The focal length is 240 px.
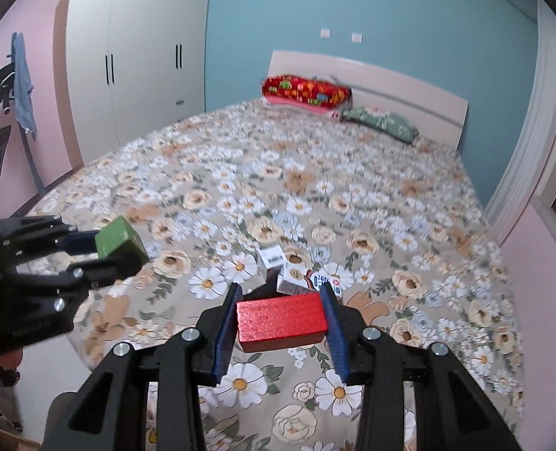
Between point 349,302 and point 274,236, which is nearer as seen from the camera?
point 349,302

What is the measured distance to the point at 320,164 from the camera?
0.925 m

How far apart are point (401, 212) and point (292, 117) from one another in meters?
1.091

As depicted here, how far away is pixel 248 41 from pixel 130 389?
8.669 feet

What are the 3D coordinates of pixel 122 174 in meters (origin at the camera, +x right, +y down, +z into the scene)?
(-0.612, -0.205, 0.769)

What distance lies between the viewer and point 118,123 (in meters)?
1.619

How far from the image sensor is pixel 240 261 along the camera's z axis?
0.501 metres

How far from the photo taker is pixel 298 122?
4.621 feet

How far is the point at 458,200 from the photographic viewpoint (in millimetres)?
837

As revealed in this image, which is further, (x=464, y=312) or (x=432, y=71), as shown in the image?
(x=432, y=71)

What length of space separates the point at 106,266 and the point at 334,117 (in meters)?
1.669

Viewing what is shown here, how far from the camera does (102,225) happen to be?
53.6 cm

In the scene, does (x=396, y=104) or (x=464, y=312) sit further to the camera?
(x=396, y=104)

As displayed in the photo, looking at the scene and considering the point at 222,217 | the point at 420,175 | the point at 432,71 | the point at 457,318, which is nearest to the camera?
the point at 457,318

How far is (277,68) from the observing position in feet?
6.094

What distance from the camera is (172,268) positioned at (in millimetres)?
463

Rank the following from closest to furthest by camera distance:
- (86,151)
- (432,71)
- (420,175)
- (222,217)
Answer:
(222,217), (420,175), (432,71), (86,151)

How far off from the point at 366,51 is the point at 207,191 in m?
1.822

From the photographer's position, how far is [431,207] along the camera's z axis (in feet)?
2.495

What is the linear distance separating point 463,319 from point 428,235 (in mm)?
308

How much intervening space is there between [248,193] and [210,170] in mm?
211

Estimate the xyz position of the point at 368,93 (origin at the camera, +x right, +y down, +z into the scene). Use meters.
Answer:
(0.738, -1.098, 1.621)

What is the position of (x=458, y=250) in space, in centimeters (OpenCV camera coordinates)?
(57.2, 7.2, 58.2)
